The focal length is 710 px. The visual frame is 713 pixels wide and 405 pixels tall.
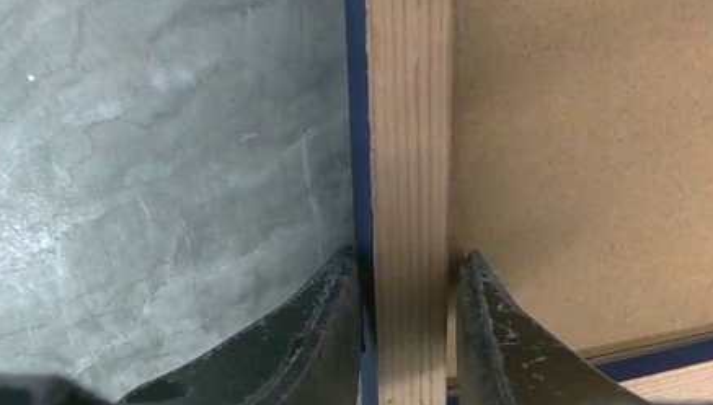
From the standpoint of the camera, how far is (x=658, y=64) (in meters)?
0.141

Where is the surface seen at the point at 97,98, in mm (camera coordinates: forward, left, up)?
(129, 45, 18)

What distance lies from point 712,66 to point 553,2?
4.2 centimetres

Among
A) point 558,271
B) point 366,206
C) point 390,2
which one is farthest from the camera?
point 558,271

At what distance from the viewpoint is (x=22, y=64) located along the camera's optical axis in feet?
0.408

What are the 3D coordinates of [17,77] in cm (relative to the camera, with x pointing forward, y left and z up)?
(12.5, 5.7, 2.1)

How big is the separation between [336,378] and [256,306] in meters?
0.052

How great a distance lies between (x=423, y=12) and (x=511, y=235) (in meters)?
0.057

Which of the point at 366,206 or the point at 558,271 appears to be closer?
the point at 366,206

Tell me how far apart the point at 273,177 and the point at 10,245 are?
0.049 metres

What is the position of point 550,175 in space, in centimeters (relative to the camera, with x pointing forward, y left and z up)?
(14.7, -4.2, 0.6)

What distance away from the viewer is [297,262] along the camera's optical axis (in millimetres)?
151

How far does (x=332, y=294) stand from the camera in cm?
11.4

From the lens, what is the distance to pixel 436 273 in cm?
13.9

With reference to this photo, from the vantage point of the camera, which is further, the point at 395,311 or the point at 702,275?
the point at 702,275

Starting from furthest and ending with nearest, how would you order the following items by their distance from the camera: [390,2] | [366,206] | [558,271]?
[558,271] → [366,206] → [390,2]

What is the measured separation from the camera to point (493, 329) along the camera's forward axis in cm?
9.7

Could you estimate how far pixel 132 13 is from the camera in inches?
4.90

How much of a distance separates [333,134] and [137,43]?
0.039 m

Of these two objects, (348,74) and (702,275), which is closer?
(348,74)

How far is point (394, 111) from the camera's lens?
12.3 centimetres

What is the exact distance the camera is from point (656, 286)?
165 millimetres
